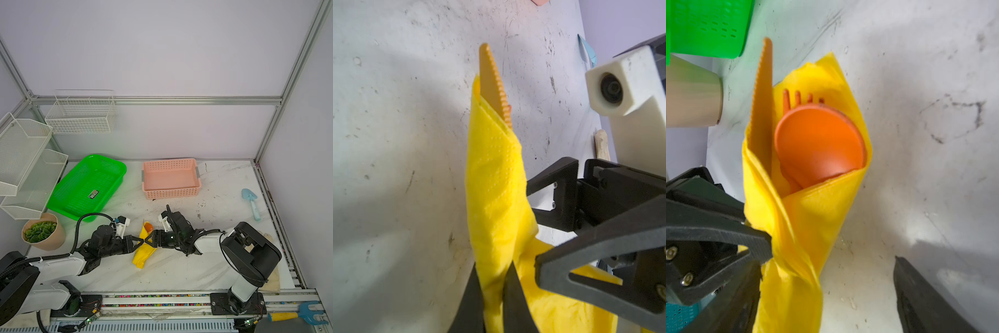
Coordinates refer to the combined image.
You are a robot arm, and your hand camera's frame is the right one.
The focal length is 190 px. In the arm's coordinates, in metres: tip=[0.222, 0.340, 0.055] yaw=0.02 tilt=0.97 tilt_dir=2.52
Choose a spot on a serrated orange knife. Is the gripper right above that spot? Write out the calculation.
Serrated orange knife: at (764, 100)
Where the gripper would land: (821, 267)
Gap right in the picture ≈ -0.003 m
Gap up in the picture ≈ 0.075 m
Picture right, in the arm's axes = (cos(yaw), sin(yaw)) = (cos(0.02), sin(0.02)) = (1.000, 0.020)
Picture up, in the arm's axes = (-sin(yaw), cos(yaw)) = (-0.020, 1.000)
Move = gap right × picture right + gap up × picture up = -0.003 × (1.000, 0.020) + 0.075 × (-0.020, 1.000) = (-0.005, 0.075) m
New position = tip + move = (0.222, 0.340) + (-0.005, 0.075) = (0.217, 0.415) m
Length of the move = √((-0.005)² + 0.075²) = 0.075 m
Lined up (within 0.02 m)? 0.075 ≥ 0.02, so no
